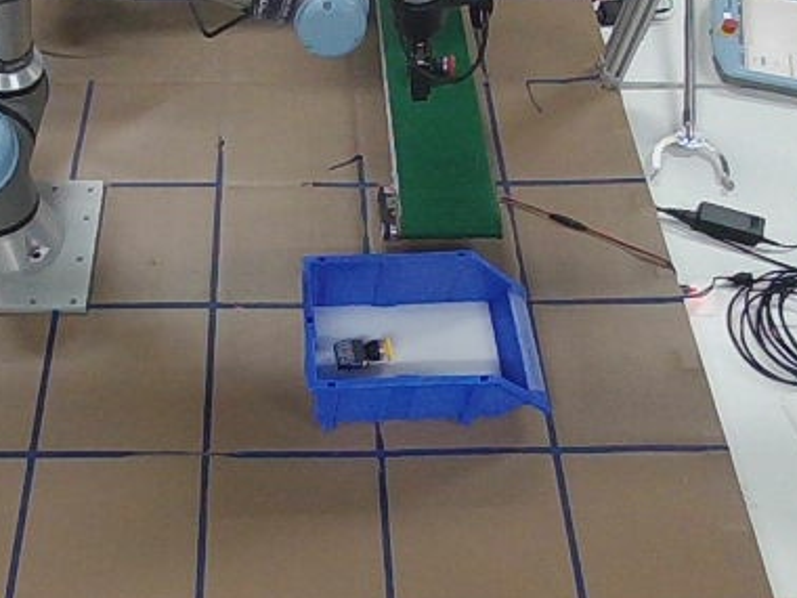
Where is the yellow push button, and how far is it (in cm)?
(349, 353), 107.3 cm
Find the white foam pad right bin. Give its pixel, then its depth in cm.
(431, 340), 109.8 cm
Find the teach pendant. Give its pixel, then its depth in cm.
(774, 40), 153.4 cm
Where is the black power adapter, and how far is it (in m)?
(741, 225), 1.316 m
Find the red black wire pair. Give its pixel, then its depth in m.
(550, 215), 1.258 m
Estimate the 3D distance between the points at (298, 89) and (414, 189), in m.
0.357
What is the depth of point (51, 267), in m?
1.197
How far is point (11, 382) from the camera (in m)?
1.118
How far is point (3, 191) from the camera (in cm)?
106.3
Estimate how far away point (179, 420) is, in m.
1.087
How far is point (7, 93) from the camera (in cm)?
108.5
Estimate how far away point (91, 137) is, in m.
1.350
